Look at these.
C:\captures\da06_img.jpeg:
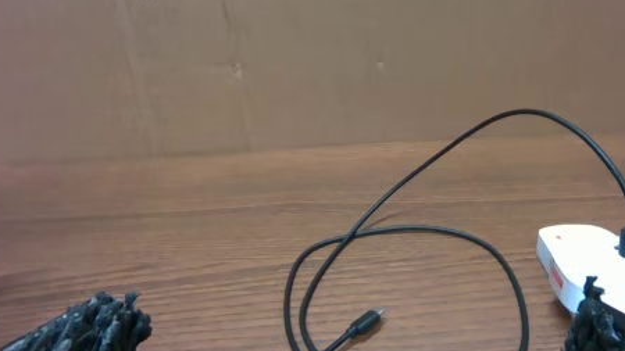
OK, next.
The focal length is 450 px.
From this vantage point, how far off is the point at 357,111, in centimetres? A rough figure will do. The camera is 61 centimetres from the point at 357,111.
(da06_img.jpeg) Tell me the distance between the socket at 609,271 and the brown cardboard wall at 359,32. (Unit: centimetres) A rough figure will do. It comes to 40 centimetres.
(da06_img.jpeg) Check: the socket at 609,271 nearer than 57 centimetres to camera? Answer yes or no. yes
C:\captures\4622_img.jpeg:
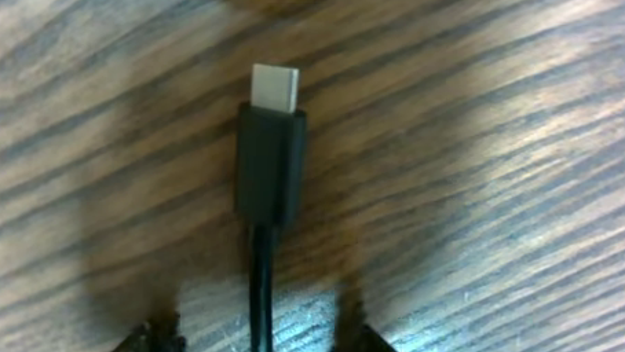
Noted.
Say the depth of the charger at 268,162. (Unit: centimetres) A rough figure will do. I'd estimate 8 centimetres.
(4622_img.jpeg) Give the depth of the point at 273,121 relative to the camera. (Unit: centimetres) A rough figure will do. 8 centimetres or so.
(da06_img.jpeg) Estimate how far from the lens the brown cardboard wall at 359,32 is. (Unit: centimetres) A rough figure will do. Depth: 56 centimetres.
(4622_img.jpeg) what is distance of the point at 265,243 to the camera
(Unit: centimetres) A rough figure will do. Somewhere near 9 centimetres.
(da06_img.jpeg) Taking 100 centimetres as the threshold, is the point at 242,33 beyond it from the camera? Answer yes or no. no
